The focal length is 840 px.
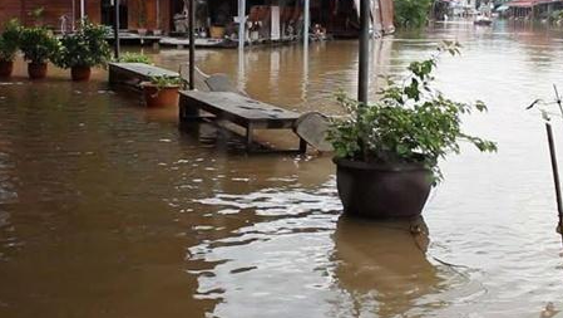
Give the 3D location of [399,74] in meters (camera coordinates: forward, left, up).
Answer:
(19.06, -2.66, 1.89)

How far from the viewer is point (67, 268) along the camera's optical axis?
5126mm

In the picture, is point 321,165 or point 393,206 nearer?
point 393,206

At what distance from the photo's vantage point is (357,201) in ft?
20.8

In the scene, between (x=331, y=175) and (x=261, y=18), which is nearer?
(x=331, y=175)

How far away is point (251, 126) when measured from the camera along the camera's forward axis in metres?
8.93

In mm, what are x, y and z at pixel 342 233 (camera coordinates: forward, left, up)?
(6063, -441, -532)

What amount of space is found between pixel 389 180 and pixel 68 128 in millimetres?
5538

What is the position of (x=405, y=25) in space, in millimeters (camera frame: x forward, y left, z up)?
(53532, -7851, 8415)

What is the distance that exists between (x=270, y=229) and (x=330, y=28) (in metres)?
33.8

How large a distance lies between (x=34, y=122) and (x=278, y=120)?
376cm

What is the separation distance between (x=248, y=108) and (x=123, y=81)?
21.3 feet

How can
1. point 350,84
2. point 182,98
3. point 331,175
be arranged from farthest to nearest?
1. point 350,84
2. point 182,98
3. point 331,175

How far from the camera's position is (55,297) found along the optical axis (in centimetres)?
462

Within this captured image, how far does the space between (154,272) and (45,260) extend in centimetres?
72

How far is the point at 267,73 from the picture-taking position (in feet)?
62.6

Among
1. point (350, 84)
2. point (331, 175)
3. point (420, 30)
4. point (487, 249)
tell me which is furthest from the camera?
point (420, 30)

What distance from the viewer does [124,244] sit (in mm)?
5661

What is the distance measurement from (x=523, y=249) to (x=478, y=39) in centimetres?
3383

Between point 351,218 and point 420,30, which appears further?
point 420,30

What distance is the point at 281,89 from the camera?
1584cm

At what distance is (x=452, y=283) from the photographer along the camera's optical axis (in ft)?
16.7

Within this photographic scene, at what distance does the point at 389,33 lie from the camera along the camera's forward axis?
136ft
